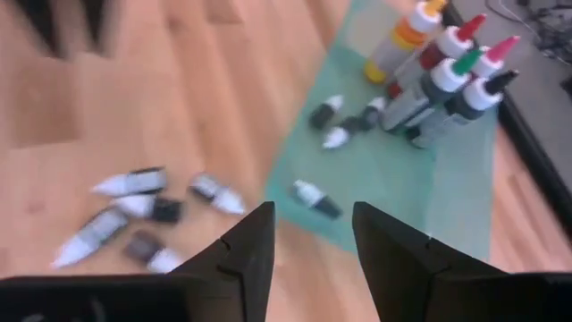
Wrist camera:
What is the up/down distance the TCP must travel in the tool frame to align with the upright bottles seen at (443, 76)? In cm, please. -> 3.7 up
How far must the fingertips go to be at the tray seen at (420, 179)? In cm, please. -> 25.4
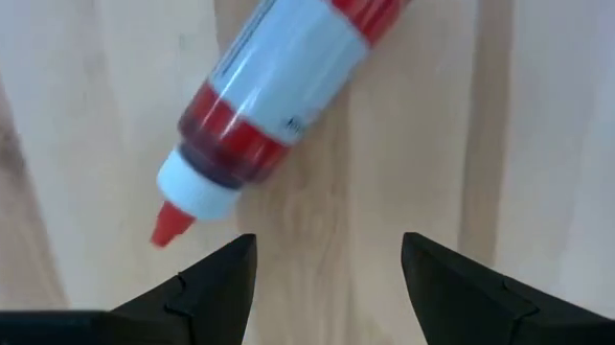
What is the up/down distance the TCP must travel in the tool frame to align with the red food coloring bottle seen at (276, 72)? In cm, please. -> 5.4 up
